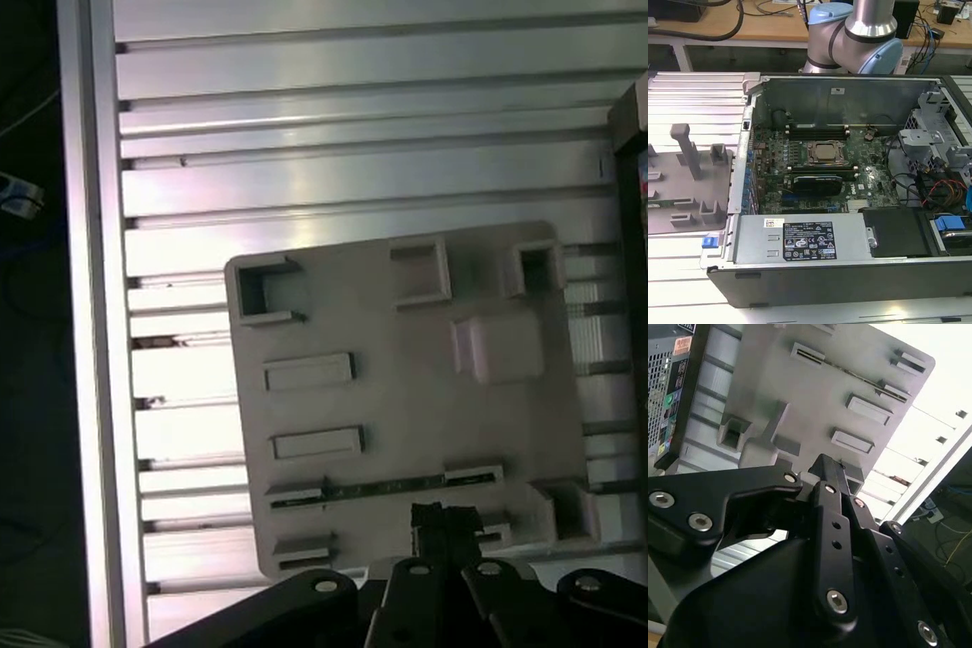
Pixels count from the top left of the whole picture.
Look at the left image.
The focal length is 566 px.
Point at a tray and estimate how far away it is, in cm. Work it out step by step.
Position in the image: (384, 393)
Endpoints: (242, 421), (577, 381)
Size in pixels = sqrt((577 - 242)^2 + (421 - 381)^2) = 337 px
True size: about 21.6 cm
Distance = focal length * true size / size in pixels = 566 * 21.6 / 337 = 36.3 cm
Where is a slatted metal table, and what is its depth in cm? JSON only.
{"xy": [356, 108], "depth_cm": 37.6}
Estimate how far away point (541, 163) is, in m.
0.376
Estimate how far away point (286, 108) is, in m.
0.375
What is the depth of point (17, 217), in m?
1.168
